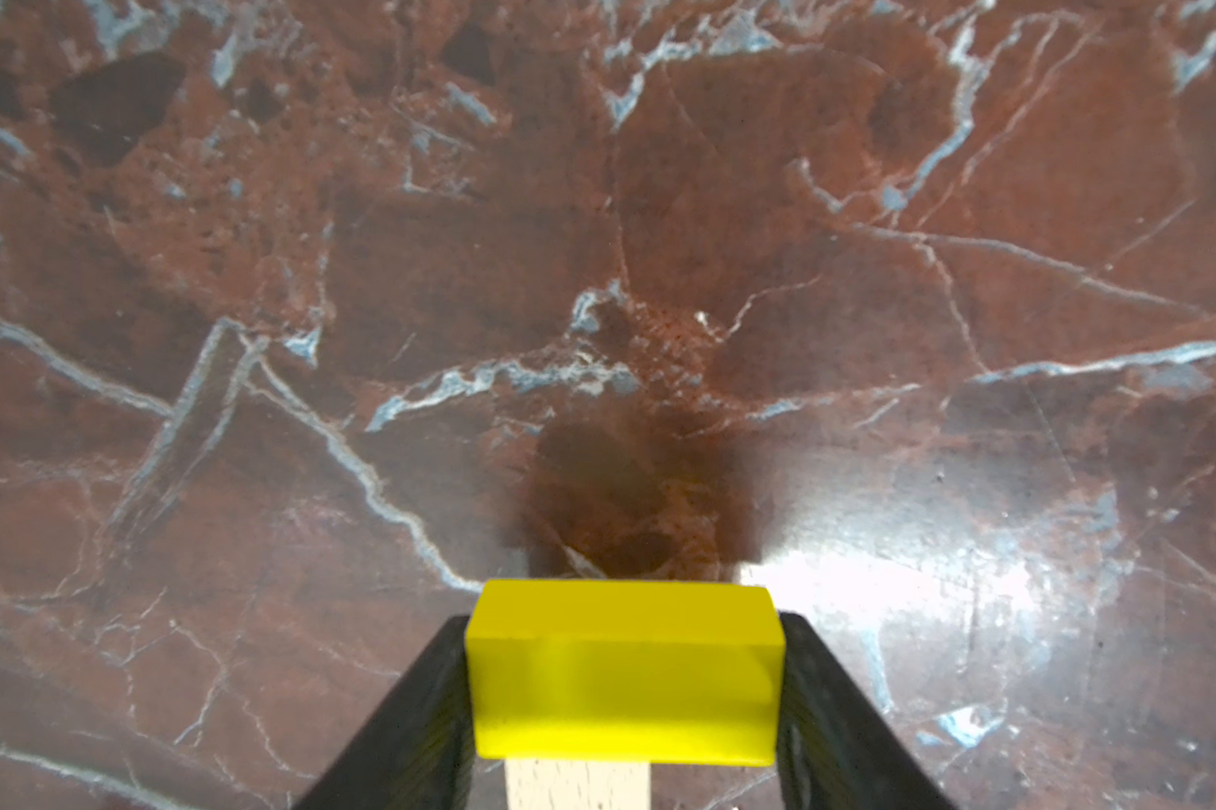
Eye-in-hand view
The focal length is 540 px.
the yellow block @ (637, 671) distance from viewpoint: 0.084 m.
